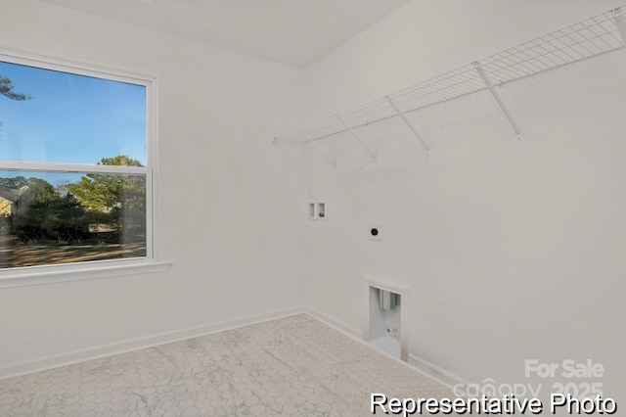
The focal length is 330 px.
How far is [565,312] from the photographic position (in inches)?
58.4

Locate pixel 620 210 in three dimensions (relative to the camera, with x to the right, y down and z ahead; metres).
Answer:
(1.23, 0.01, 1.33)

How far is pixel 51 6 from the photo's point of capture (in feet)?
7.09

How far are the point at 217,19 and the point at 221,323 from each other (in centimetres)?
235

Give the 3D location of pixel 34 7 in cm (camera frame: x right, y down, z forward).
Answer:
(-178, -128, 212)

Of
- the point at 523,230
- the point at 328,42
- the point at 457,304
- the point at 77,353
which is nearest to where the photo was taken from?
the point at 523,230

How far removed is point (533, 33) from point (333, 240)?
6.28 ft

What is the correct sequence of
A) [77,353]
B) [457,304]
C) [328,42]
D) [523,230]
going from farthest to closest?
[328,42] > [77,353] > [457,304] > [523,230]

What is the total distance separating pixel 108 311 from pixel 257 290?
1144mm

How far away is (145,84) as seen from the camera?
2.55 m

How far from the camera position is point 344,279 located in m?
2.76

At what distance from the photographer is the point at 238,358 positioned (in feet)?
7.49

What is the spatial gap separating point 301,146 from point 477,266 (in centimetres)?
196

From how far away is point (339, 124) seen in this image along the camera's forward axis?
2711 mm

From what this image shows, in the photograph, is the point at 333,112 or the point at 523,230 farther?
the point at 333,112

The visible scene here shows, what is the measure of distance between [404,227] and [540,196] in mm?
832

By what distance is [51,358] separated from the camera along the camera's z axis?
218 centimetres

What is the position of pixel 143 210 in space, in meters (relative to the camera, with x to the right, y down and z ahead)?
(-1.31, 0.02, 2.56)

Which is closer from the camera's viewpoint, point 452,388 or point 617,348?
point 617,348

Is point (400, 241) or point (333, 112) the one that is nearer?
point (400, 241)

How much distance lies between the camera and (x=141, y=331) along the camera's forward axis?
2479 mm

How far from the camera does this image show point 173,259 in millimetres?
2596

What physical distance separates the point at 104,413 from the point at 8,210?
1441 millimetres
